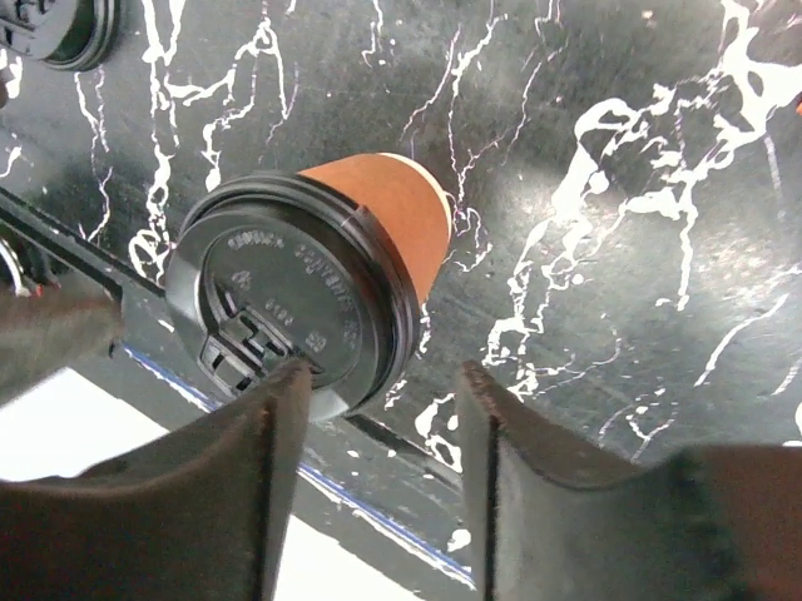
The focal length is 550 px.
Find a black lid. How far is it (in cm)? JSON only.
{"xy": [290, 284], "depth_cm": 16.7}
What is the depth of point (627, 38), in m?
0.189
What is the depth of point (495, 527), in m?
0.087
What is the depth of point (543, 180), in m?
0.223
